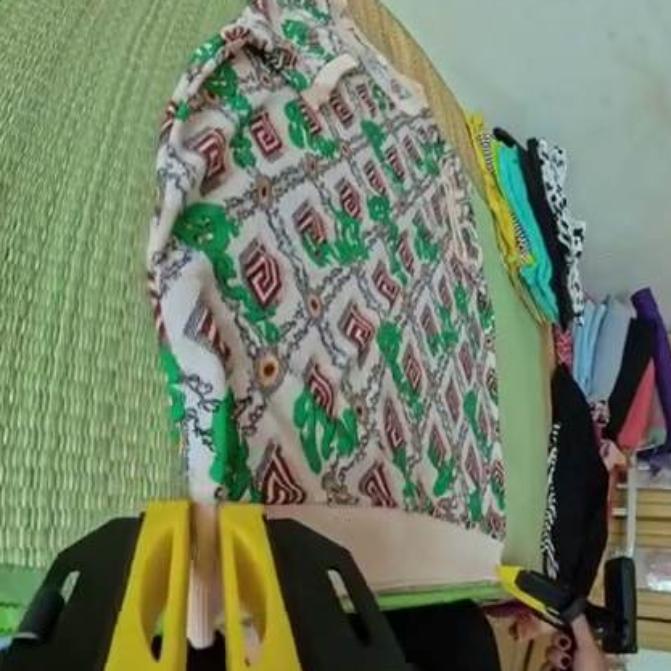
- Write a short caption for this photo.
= Handling a patterned top on a woven mat
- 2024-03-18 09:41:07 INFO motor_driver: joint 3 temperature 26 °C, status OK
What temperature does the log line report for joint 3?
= 26 °C
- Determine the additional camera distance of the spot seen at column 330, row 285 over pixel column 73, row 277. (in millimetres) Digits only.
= 176
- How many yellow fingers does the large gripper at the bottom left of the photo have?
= It has two yellow fingers.
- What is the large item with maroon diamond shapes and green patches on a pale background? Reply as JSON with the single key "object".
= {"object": "sweater"}
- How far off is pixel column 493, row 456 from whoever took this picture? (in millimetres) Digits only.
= 633
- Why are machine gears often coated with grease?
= Grease reduces friction and wear where the gear teeth rub together.
